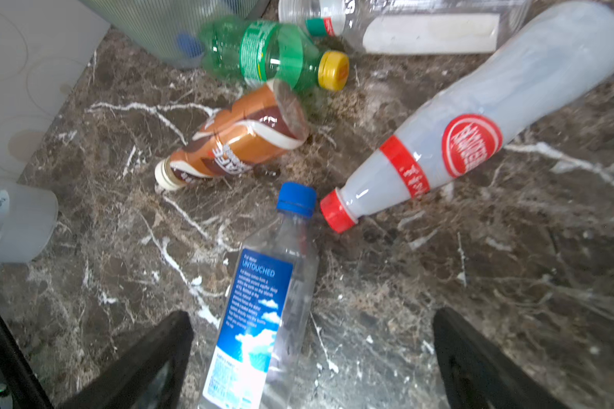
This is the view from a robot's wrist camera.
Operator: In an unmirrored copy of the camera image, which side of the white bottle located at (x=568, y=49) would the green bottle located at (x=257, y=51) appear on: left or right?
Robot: left
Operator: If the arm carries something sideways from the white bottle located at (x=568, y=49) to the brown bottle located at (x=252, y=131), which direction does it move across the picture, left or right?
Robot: left
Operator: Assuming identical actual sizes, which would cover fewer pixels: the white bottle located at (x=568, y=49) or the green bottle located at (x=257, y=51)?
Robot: the green bottle
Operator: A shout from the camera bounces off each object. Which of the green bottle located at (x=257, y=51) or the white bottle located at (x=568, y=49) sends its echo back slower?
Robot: the green bottle
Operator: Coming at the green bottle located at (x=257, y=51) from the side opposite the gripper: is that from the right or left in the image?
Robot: left
